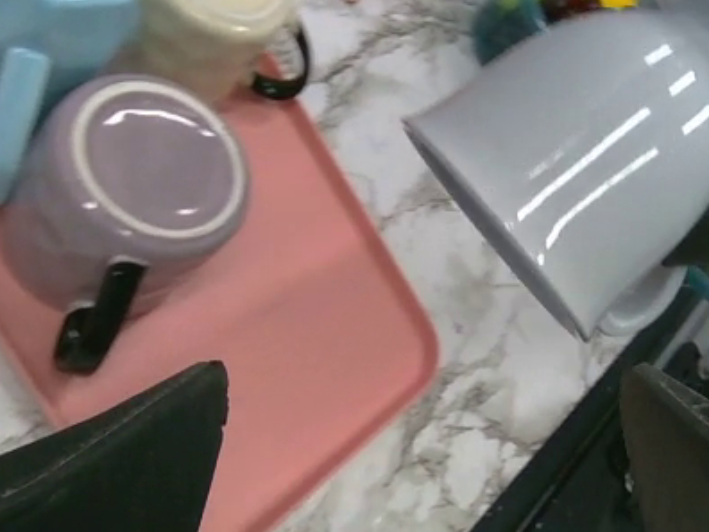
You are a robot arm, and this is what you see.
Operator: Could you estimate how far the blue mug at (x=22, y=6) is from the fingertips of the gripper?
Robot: The fingertips are 0.21 m from the blue mug at (x=22, y=6).
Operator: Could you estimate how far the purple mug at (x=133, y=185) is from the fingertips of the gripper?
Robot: The fingertips are 0.18 m from the purple mug at (x=133, y=185).
